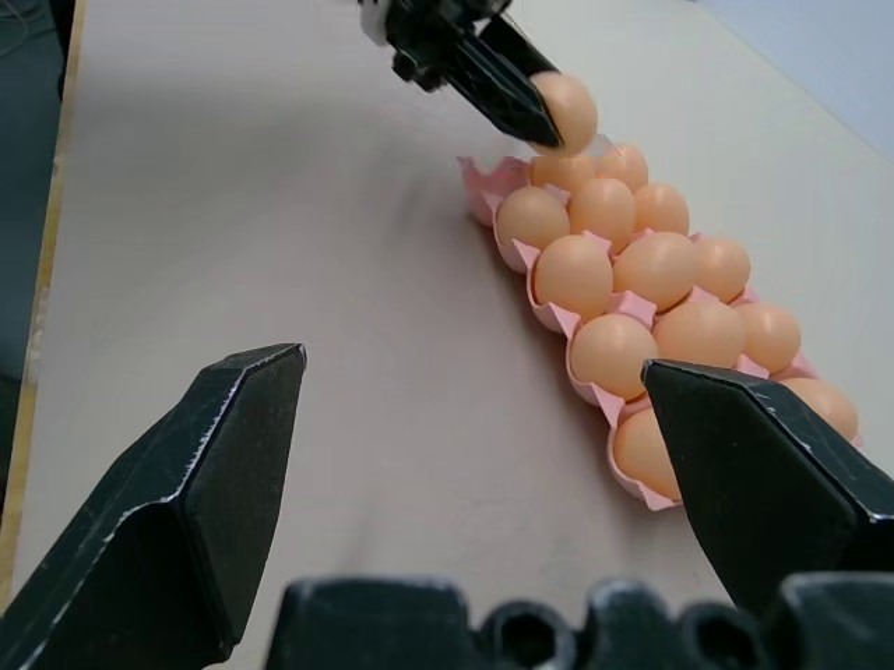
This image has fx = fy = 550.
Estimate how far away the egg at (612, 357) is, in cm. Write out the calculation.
Physical size ≈ 3.5 cm
Edges: (600, 386), (629, 316)
Apparent size = √((629 − 600)² + (386 − 316)²) = 76 px
Depth = focal length × physical size / apparent size = 550 × 3.5 / 76 = 25.3 cm
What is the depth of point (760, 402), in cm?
7.2
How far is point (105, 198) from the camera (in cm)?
28.2
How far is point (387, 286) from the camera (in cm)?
28.8
